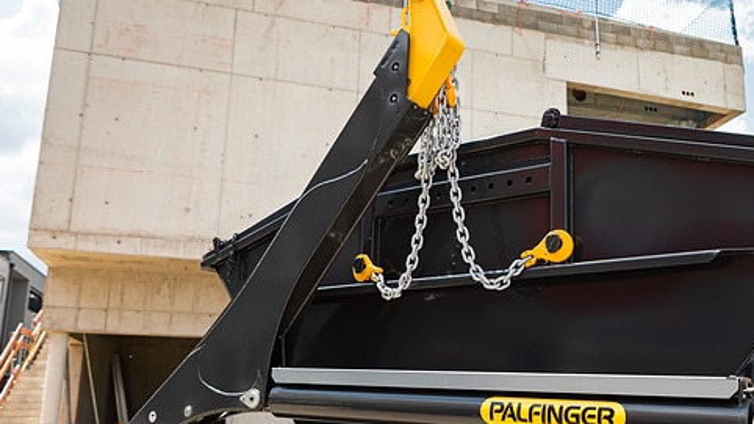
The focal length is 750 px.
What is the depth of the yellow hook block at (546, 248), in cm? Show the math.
Edge pixels: (527, 266), (570, 233)
Actual size: about 22.2 cm
Size in pixels = sqrt((570 - 527)^2 + (266 - 233)^2) = 54 px
Distance from the camera = focal length * actual size / size in pixels = 750 * 22.2 / 54 = 308.3 cm
